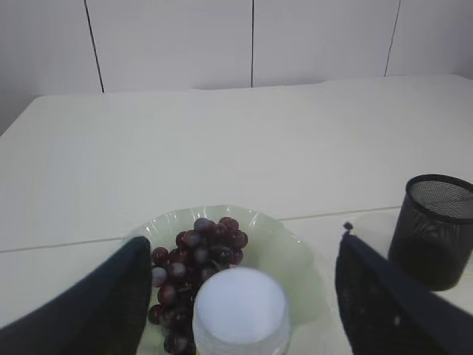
(1) What would the coordinates of the bottle be in the camera's reference frame (x right, y down, z forward), in cm?
Solution: 0.2, 6.0, 15.5
(2) Please determine the vector pointing from the gripper's fingertips to the grape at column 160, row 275, with components in cm along the camera axes (x right, y down, z forward).
Solution: -7.4, 7.1, 21.9
